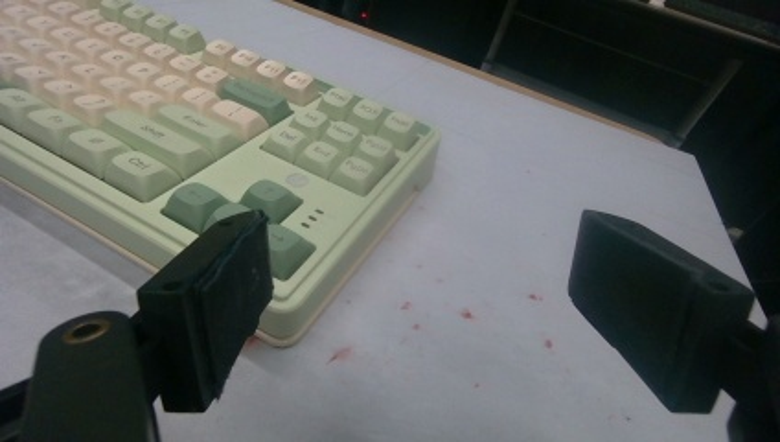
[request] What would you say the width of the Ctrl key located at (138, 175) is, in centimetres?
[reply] 2.3 cm
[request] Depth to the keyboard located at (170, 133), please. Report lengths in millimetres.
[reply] 174 mm
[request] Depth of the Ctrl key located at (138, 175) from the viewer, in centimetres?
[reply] 15.0 cm
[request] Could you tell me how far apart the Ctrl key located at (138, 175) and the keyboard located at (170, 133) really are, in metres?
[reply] 0.032 m
